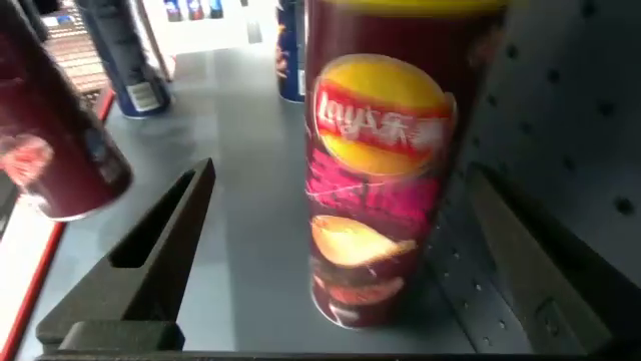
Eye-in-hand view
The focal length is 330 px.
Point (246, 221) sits 30.5cm from the camera.
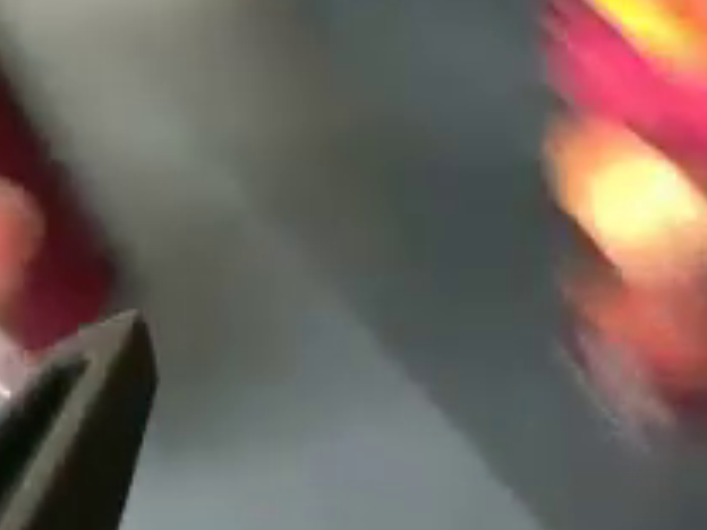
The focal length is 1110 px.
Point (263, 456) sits 37.2cm from the camera.
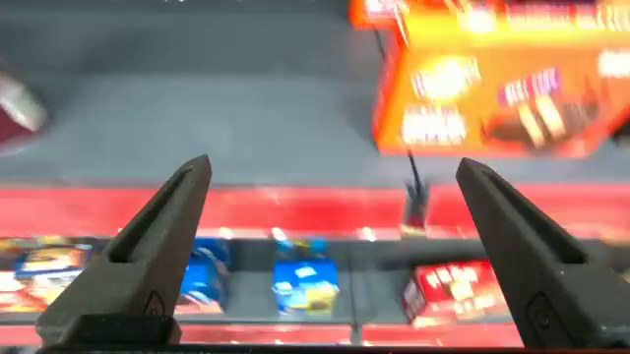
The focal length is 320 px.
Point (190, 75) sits 33.3cm from the camera.
